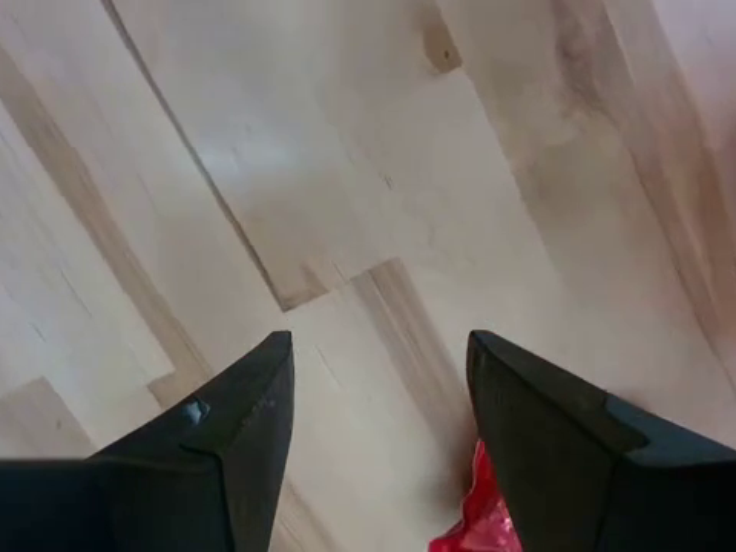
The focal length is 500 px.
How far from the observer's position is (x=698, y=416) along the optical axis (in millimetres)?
187

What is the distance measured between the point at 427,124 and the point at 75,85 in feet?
0.362

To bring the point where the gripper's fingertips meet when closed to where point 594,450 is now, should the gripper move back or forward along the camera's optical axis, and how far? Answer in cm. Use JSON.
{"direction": "back", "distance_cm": 4.3}

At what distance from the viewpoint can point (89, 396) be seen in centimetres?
17.5

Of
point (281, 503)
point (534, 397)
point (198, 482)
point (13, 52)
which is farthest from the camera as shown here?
point (281, 503)

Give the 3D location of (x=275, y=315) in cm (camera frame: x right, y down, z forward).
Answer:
(-3.2, 1.3, 17.1)

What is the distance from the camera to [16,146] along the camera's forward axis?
15.3 centimetres

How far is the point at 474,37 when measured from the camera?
0.499ft

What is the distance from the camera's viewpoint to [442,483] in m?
0.190

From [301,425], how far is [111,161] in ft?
0.365

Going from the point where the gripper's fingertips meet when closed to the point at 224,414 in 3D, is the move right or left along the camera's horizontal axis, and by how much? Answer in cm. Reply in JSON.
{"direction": "left", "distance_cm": 2.5}

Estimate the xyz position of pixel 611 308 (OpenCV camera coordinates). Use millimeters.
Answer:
(84, 11, 176)

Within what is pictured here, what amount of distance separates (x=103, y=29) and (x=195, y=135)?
0.041m

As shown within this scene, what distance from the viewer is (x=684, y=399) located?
185 mm

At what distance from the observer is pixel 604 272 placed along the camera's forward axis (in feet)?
0.565

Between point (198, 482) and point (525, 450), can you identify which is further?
point (525, 450)

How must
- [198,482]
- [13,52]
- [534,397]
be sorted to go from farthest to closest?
[13,52] > [534,397] > [198,482]

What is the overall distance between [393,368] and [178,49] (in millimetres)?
125

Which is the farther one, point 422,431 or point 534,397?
point 422,431

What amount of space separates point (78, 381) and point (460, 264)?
0.141 metres

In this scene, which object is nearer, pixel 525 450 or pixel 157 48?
pixel 525 450

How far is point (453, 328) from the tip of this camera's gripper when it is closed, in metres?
0.069

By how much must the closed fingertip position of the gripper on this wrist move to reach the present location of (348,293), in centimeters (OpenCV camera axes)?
(-1.3, -1.2, 6.0)

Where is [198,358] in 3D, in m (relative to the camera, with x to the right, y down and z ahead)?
(-0.060, 0.029, 0.173)

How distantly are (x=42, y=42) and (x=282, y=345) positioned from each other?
128 millimetres

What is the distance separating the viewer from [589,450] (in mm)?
68

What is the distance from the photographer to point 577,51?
15.5cm
